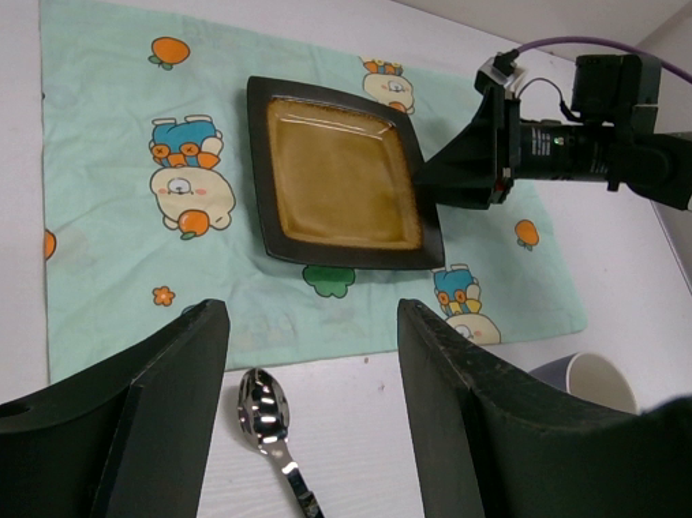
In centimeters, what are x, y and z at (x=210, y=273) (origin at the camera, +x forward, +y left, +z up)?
(42.8, 10.9, -1.1)

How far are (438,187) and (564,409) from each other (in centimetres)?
49.1

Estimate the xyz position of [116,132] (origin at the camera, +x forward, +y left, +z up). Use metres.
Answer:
(0.437, 0.192, 0.106)

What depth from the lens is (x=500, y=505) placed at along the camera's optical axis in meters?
0.064

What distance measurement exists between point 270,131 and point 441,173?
0.572ft

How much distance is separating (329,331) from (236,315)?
83mm

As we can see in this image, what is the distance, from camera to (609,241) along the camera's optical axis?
0.729m

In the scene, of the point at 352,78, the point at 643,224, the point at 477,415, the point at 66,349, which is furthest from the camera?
the point at 643,224

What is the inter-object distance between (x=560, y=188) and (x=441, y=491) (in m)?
0.698

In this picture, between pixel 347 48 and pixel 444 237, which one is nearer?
pixel 444 237

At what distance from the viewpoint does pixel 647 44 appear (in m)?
0.899

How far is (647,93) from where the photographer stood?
48.6 cm

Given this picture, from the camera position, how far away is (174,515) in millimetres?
100

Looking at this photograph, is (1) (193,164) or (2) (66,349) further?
(1) (193,164)

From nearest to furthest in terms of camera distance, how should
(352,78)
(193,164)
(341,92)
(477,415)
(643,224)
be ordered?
(477,415)
(193,164)
(341,92)
(352,78)
(643,224)

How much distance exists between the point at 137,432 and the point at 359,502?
373 mm

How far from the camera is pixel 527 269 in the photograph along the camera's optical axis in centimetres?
62.1

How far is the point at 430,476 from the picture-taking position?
105 mm

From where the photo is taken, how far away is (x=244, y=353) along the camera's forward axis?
0.415m

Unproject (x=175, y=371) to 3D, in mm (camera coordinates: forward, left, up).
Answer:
(100, 32, -21)

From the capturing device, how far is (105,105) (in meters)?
0.443

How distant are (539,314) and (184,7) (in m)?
0.499

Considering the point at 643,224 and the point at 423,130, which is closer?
the point at 423,130
